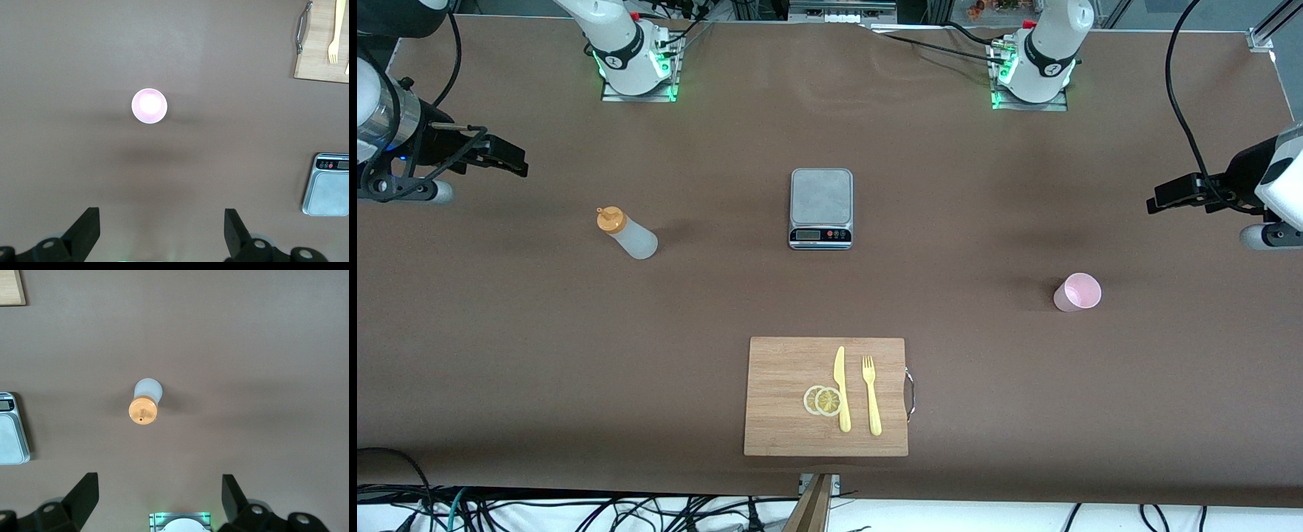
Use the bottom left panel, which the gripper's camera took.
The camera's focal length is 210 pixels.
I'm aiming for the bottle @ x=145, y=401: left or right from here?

Left.

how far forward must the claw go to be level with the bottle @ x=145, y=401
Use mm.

233 mm.

